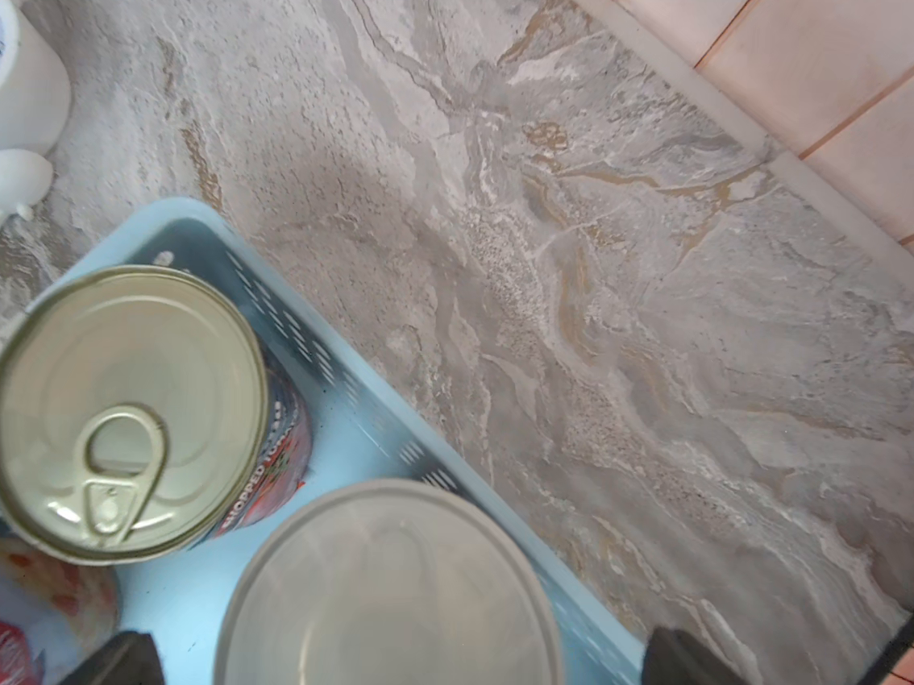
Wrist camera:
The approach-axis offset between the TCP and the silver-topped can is 5.8 cm.
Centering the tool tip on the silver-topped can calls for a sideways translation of 7.2 cm to the left.
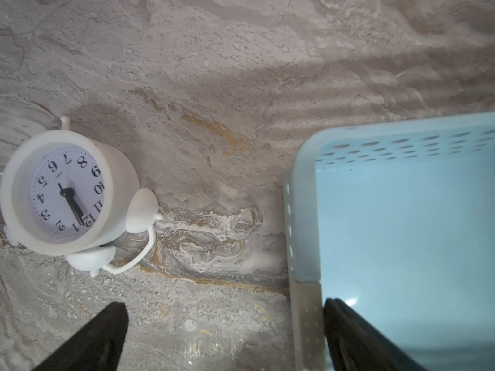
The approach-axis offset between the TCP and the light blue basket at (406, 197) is 8.7 cm.
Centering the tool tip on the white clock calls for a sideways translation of 11.6 cm to the left.
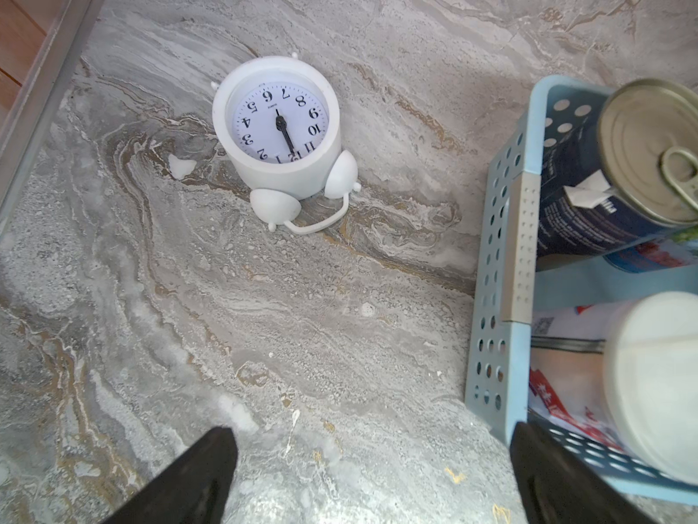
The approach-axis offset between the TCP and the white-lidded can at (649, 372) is 1.8 cm.
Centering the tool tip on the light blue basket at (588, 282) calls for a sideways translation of 17.8 cm to the right.
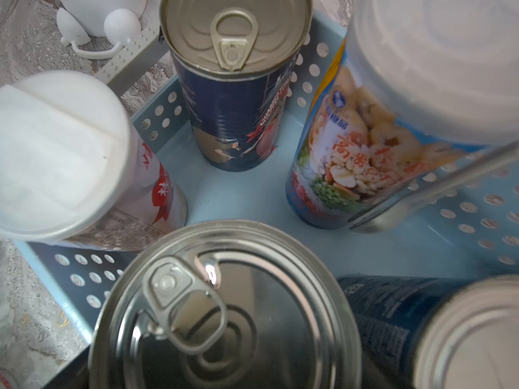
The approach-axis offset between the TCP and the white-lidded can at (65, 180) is 2.1 cm.
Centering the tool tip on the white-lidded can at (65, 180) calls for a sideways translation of 6.3 cm to the left.
